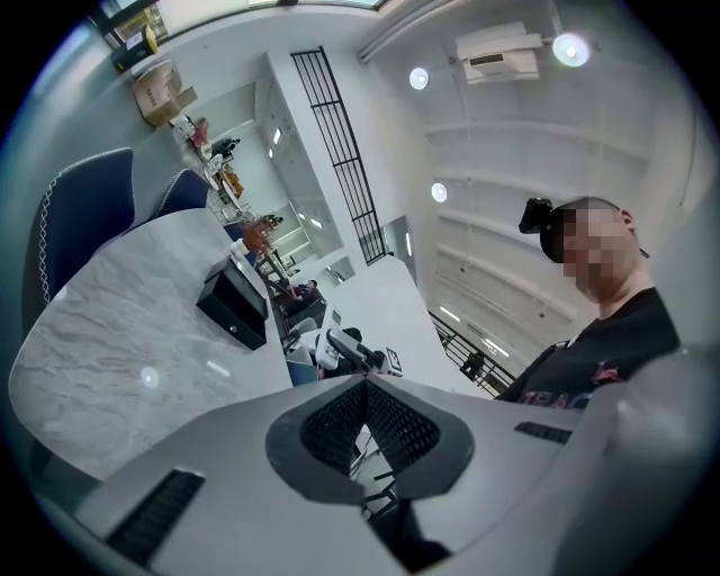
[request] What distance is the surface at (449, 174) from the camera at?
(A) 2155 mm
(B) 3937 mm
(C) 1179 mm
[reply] (B)
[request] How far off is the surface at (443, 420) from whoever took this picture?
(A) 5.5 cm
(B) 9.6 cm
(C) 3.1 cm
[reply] (A)
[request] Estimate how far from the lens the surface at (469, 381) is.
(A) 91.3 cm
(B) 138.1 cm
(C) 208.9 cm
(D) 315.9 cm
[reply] (D)
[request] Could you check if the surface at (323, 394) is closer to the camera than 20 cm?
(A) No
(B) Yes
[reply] (B)
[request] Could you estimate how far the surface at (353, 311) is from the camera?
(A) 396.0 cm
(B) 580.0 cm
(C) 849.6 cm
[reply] (A)
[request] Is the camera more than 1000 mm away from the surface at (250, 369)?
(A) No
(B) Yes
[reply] (A)
